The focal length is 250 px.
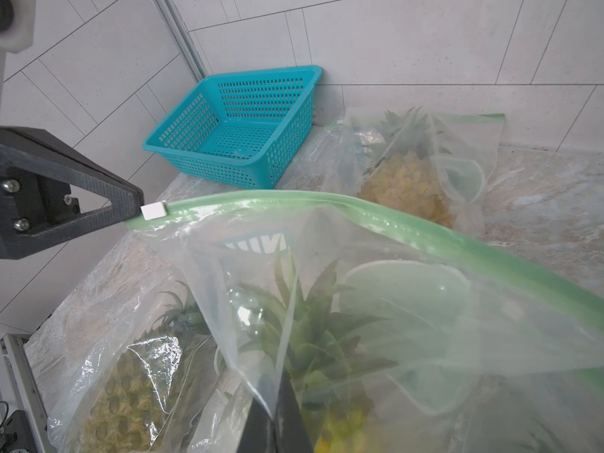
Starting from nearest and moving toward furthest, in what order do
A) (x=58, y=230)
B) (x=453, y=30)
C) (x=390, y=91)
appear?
1. (x=58, y=230)
2. (x=453, y=30)
3. (x=390, y=91)

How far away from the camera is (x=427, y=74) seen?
42.1 cm

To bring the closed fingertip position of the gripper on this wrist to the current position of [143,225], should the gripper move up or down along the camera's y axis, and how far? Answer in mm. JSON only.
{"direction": "up", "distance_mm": 56}

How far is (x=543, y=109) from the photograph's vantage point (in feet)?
1.278

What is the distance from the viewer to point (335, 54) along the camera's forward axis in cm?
46.2

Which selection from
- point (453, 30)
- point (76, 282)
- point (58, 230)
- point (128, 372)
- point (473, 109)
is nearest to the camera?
point (58, 230)

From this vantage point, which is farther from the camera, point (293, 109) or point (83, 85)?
point (83, 85)

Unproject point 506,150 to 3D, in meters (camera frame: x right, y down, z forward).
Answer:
(0.303, -0.105, 0.428)

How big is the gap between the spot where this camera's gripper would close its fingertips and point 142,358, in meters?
0.248

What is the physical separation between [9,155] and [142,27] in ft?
1.979

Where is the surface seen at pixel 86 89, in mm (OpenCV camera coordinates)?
(-452, -268, 496)

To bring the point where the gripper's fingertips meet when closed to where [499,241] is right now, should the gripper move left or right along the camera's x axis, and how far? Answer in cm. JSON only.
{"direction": "right", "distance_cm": 25.5}

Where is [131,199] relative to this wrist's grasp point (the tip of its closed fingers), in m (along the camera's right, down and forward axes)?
(-0.096, -0.071, 0.057)

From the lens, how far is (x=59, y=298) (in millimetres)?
546

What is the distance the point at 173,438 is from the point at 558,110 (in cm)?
59.5

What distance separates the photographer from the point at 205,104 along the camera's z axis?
65.0cm

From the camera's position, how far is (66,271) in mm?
543

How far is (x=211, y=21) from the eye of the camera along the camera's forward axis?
530 mm

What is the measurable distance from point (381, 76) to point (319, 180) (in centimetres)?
18.5

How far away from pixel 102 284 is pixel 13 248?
0.450 metres

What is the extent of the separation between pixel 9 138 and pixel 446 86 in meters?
0.501

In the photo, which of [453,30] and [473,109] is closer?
[453,30]

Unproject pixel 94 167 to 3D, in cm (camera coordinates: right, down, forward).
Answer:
(-13.0, -3.4, 14.6)

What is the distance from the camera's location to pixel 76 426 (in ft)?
0.758

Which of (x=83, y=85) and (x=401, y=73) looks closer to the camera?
(x=401, y=73)

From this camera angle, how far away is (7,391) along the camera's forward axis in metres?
0.397

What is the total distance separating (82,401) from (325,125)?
579mm
